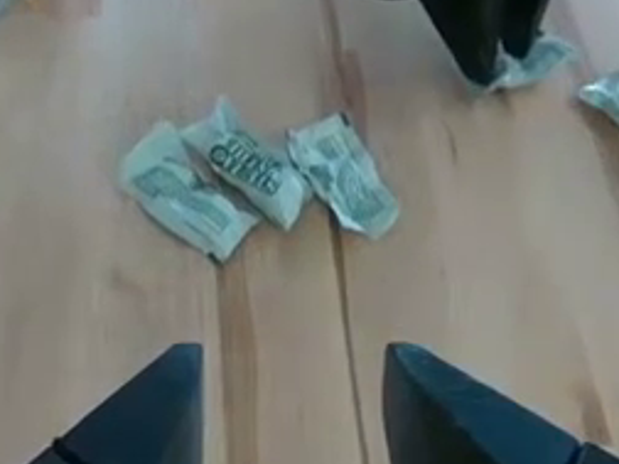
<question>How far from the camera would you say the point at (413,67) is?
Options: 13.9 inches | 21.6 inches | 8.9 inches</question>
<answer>13.9 inches</answer>
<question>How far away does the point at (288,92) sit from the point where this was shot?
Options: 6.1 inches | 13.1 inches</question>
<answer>13.1 inches</answer>
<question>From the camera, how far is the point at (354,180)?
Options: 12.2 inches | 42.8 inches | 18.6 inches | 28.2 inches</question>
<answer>12.2 inches</answer>
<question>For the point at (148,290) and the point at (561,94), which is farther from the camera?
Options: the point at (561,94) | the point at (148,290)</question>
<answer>the point at (561,94)</answer>
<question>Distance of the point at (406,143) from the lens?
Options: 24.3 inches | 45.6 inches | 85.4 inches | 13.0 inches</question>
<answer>13.0 inches</answer>
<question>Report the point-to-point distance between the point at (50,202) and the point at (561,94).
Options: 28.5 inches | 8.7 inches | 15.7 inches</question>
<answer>8.7 inches</answer>
